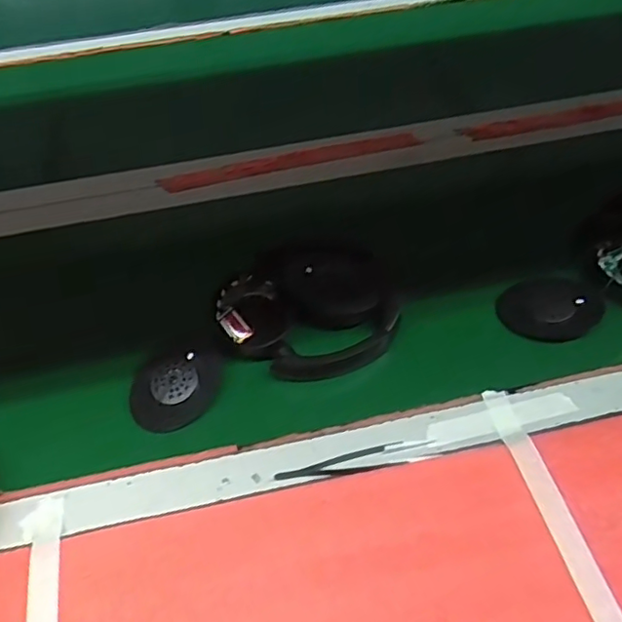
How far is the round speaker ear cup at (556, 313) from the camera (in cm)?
51.2
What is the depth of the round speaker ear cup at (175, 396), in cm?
49.4
